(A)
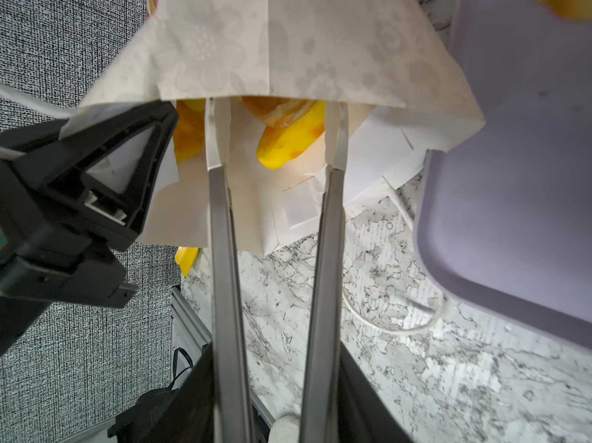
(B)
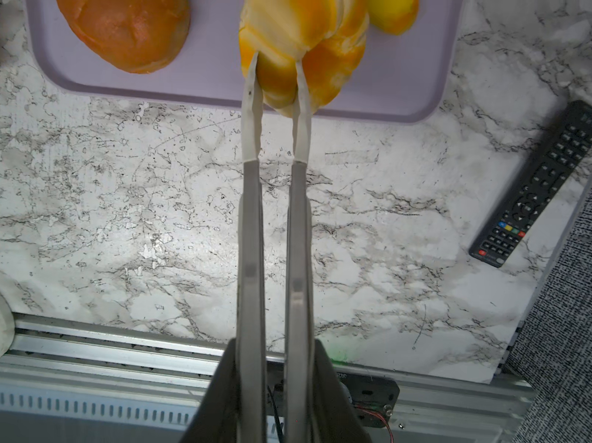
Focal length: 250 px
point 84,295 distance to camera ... 270 mm
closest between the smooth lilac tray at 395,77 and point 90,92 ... point 90,92
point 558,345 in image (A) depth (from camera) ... 136 mm
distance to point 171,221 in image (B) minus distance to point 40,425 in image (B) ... -45 mm
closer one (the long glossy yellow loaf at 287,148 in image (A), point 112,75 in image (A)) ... point 112,75 in image (A)
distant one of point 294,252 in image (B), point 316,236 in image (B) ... point 316,236 in image (B)
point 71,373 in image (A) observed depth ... 504 mm
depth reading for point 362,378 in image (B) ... 346 mm
